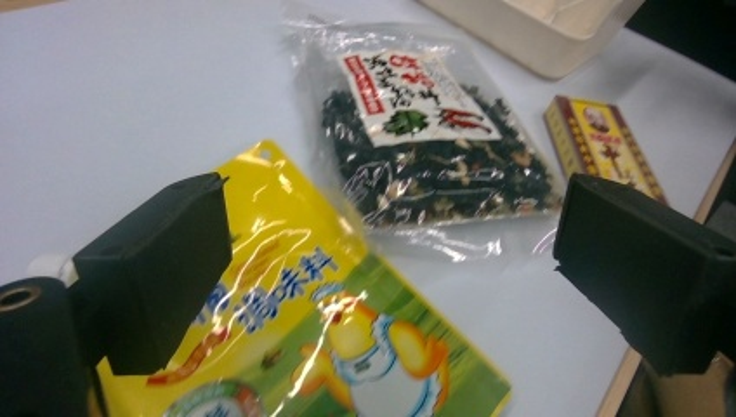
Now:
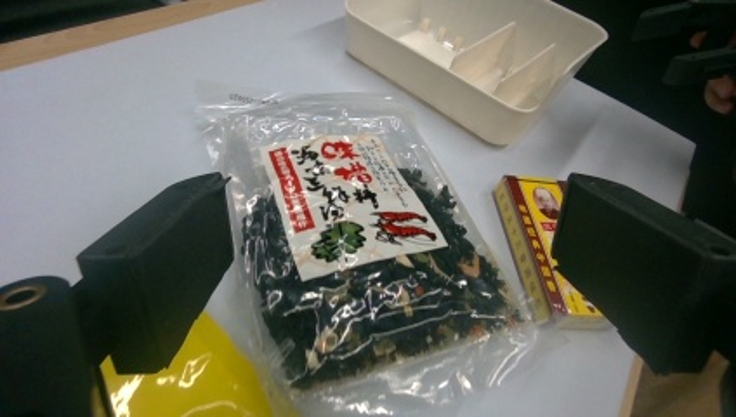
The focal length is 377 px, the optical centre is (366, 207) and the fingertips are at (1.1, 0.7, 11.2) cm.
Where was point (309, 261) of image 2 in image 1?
[381, 134]
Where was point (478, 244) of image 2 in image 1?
[529, 146]
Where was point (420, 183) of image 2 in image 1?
[477, 95]
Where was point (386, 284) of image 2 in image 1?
[446, 157]
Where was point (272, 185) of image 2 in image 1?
[347, 81]
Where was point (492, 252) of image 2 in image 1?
[541, 154]
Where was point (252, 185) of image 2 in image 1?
[330, 81]
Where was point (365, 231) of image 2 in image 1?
[429, 119]
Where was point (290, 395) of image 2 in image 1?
[364, 227]
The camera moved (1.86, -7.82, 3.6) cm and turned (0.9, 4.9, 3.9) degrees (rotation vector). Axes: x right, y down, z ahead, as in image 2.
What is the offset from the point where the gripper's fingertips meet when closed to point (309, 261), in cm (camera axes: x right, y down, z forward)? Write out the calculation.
Same point in image 1: (381, 134)
Lens distortion: small
Corrected for the turn = (381, 134) rotated by (-0.9, -4.9, -3.9) degrees = (344, 140)
Shift in y = 140 - 261 = -121 px
Pixels from centre = 140 - 207 = -67 px
Depth = (focal length · move down - pixels from centre · move ahead) / shift = (377 · (-7.82) - (-67) · 3.6) / (-121) = (-2948.14 - (-241.2)) / (-121) = -2706.94 / (-121) = 22.4 cm
Right of the camera = (x - centre x) · depth / focal length = (309 - 366) · 22.4 / 377 = -3.4 cm
Down from the camera = (y - centre y) · depth / focal length = (261 - 207) · 22.4 / 377 = 3.2 cm
Offset = (right, down, depth) - fingertips = (-3.4, 3.2, 22.4) - (1.1, 0.7, 11.2) = (-4.5, 2.5, 11.2) cm
Between the fingers? no
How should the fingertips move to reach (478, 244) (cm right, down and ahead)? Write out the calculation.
Same point in image 1: (529, 146)
Lens distortion: small
Corrected for the turn = (529, 146) rotated by (-0.9, -4.9, -3.9) degrees = (488, 144)
Shift in y = 144 - 244 = -100 px
Pixels from centre = 144 - 207 = -63 px
Depth = (focal length · move down - pixels from centre · move ahead) / shift = (377 · (-7.82) - (-63) · 3.6) / (-100) = (-2948.14 - (-226.8)) / (-100) = -2721.34 / (-100) = 27.2 cm
Right of the camera = (x - centre x) · depth / focal length = (478 - 366) · 27.2 / 377 = 8.1 cm
Down from the camera = (y - centre y) · depth / focal length = (244 - 207) · 27.2 / 377 = 2.7 cm
Offset = (right, down, depth) - fingertips = (8.1, 2.7, 27.2) - (1.1, 0.7, 11.2) = (7.0, 2.0, 16.0) cm
Between the fingers? no
